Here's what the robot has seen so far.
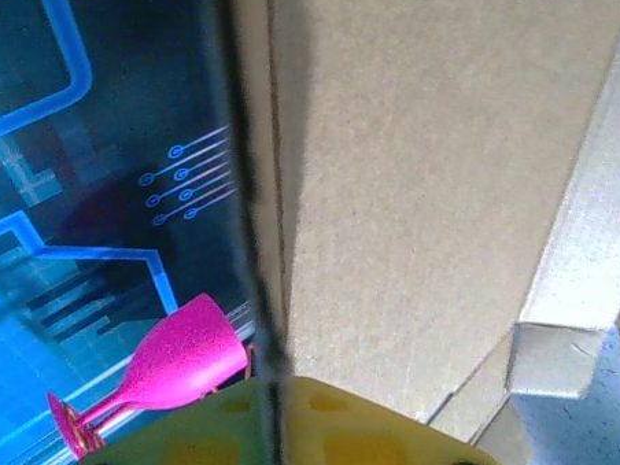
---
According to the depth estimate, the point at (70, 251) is 558 mm from the camera.
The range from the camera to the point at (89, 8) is 388 mm.
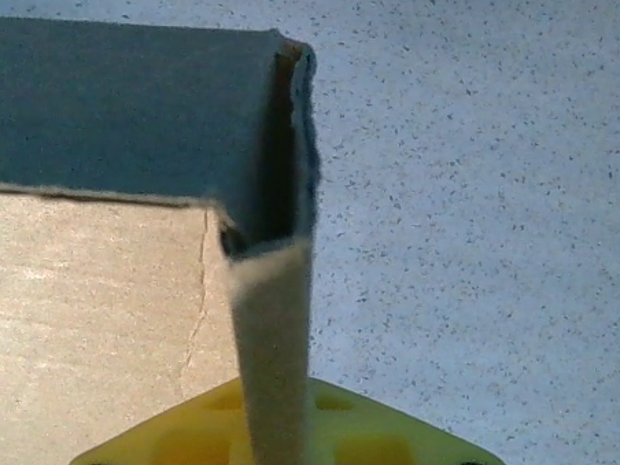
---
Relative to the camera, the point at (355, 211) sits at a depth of 369 mm.
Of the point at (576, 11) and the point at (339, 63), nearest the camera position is the point at (339, 63).
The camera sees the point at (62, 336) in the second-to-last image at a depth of 648 mm.
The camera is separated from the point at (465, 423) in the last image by 378 mm.
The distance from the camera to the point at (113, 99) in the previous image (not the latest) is 460 mm.
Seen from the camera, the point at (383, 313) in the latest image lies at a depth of 368 mm.
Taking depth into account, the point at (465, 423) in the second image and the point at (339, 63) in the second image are 263 mm apart.
